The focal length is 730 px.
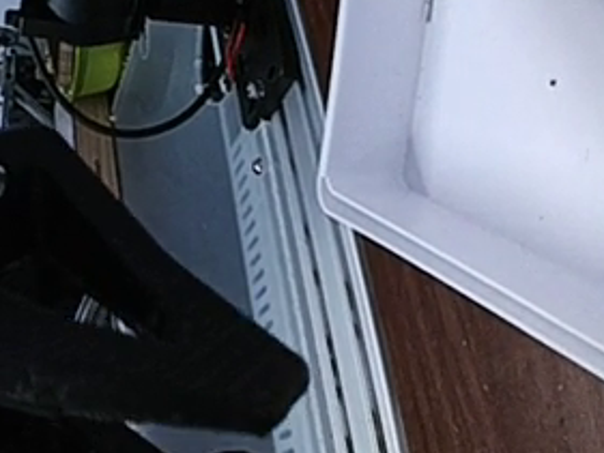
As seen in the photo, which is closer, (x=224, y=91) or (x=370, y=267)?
(x=370, y=267)

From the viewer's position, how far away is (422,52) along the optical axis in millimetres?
290

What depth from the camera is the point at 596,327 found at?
176 millimetres

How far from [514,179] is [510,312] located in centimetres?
6.7

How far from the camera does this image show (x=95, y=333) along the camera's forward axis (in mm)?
89

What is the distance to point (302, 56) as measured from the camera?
0.40 metres

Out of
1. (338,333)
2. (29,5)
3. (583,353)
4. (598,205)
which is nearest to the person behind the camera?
(583,353)

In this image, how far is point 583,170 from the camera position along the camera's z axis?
0.22 meters

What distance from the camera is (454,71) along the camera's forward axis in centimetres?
27.3

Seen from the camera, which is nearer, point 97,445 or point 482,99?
point 97,445

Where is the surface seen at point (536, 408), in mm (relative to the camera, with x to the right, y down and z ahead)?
(81, 63, 238)

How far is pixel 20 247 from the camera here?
0.12 meters

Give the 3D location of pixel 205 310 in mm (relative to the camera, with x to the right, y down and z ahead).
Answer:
(-13, 12, 101)

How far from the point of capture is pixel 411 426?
304 mm

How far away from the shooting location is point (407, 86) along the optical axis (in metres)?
0.29

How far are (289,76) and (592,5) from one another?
8.77 inches

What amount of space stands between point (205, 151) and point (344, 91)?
0.28 metres

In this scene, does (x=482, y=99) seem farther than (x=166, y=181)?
No

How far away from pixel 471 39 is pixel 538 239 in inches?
3.15

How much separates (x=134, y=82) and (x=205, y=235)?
0.29m

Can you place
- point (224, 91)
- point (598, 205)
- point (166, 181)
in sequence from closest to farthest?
1. point (598, 205)
2. point (224, 91)
3. point (166, 181)

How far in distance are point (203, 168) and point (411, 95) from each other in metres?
0.28

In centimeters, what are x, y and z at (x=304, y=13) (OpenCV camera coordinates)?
(0.2, -11.9, 40.0)
